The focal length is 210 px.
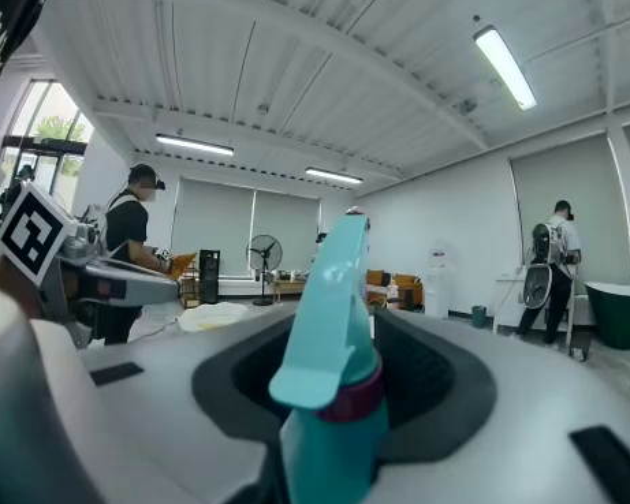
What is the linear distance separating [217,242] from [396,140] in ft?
13.490

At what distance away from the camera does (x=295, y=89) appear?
180.4 cm

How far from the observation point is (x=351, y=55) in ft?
3.698

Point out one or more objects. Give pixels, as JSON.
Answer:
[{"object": "teal spray bottle", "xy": [332, 404]}]

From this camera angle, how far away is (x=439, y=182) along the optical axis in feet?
10.503

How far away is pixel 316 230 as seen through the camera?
17.229 feet

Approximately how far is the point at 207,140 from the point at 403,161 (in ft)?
11.781

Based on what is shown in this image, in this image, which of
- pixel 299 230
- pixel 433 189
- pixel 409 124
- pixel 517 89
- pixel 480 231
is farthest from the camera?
pixel 299 230

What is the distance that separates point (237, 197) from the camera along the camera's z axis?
14.994 ft

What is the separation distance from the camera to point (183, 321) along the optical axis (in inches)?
87.35

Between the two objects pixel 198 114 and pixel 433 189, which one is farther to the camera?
pixel 433 189

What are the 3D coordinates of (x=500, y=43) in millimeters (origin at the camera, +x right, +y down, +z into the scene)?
(1202, -1346, 564)

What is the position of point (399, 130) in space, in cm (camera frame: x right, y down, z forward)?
(117.1, -170.0, 239.5)

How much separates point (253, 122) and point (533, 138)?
4106 mm

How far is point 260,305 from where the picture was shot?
415.3 cm

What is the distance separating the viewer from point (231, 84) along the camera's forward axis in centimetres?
173.7

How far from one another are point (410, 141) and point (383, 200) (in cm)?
198.5

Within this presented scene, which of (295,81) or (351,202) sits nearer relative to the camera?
(295,81)
